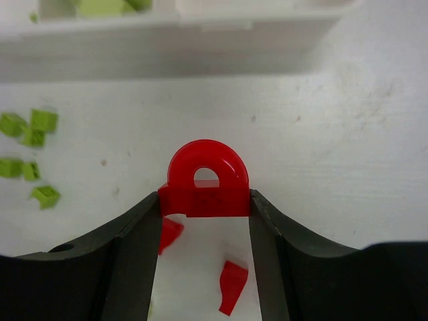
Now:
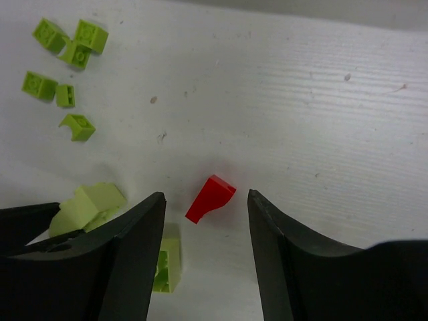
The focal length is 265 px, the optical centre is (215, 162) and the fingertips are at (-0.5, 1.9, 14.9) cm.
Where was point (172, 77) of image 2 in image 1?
[116, 141]
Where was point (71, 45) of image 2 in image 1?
[27, 131]
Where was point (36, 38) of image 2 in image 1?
[0, 129]
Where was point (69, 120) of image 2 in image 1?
[36, 193]
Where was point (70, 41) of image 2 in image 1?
[27, 128]
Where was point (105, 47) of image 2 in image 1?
[58, 125]
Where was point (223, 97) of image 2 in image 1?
[159, 150]
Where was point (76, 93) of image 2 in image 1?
[40, 167]
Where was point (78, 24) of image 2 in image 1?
[31, 113]
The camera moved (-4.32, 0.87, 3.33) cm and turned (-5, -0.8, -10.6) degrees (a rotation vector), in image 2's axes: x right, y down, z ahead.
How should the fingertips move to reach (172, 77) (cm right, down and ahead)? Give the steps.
Same point in image 1: (116, 141)
Lens distortion: small
Corrected for the turn = (116, 141) rotated by (5, 0.8, 10.6) degrees = (127, 100)
Parallax in x = 127 - 172 = -45 px
Pixels from centre = 127 - 215 = -88 px
Depth = (focal length * move right - pixels from centre * move ahead) / parallax = (265 * (-4.32) - (-88) * 3.33) / (-45) = (-1144.8 - (-293.04)) / (-45) = -851.76 / (-45) = 18.9 cm
Right of the camera = (x - centre x) * depth / focal length = (172 - 215) * 18.9 / 265 = -3.1 cm
Down from the camera = (y - centre y) * depth / focal length = (77 - 162) * 18.9 / 265 = -6.1 cm
From the fingertips = (right, down, depth) - fingertips = (-3.1, -6.1, 18.9) - (-0.5, 1.9, 14.9) = (-2.6, -8.0, 4.0) cm
Would the fingertips close on that exact spot? no
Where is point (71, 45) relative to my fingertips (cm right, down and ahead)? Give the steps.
Same point in image 1: (27, 131)
Lens distortion: small
Corrected for the turn = (27, 131) rotated by (5, 0.8, 10.6) degrees = (40, 73)
Parallax in x = 40 - 71 = -31 px
Pixels from centre = 40 - 215 = -175 px
Depth = (focal length * move right - pixels from centre * move ahead) / parallax = (265 * (-4.32) - (-175) * 3.33) / (-31) = (-1144.8 - (-582.75)) / (-31) = -562.05 / (-31) = 18.1 cm
Right of the camera ~ -10.0 cm
Down from the camera ~ -8.1 cm
From the fingertips = (right, down, depth) - fingertips = (-10.0, -8.1, 18.1) - (-0.5, 1.9, 14.9) = (-9.5, -10.0, 3.2) cm
Would the fingertips close on that exact spot? no
